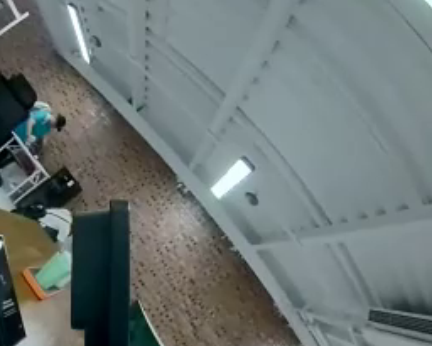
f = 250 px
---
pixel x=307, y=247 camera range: 3.29 m
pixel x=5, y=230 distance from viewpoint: 0.53 m
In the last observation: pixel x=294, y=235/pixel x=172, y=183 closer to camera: pixel x=294, y=235
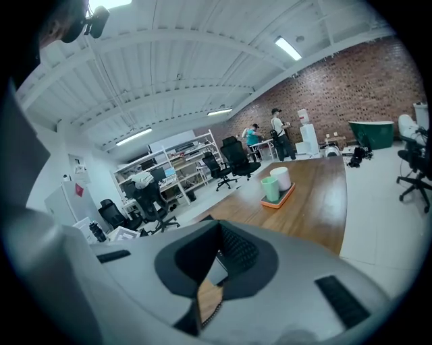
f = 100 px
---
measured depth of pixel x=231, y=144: 2.04 m
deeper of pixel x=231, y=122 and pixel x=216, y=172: pixel x=231, y=122
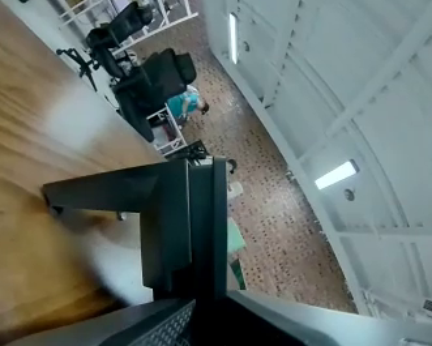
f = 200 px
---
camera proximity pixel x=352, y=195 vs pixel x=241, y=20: pixel x=352, y=195
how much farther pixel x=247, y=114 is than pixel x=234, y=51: 0.59 m
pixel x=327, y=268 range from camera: 3.19 m
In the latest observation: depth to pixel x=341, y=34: 1.72 m
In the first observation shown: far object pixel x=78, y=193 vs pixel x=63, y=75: pixel x=63, y=75
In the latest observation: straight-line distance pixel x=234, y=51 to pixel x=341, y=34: 2.18 m
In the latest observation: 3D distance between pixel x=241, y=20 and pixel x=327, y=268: 4.94 m
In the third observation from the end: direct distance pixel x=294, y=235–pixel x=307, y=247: 0.31 m
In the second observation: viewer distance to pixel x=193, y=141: 3.65 m
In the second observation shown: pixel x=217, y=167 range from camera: 2.83 m
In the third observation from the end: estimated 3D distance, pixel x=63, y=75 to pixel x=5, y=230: 4.62 m
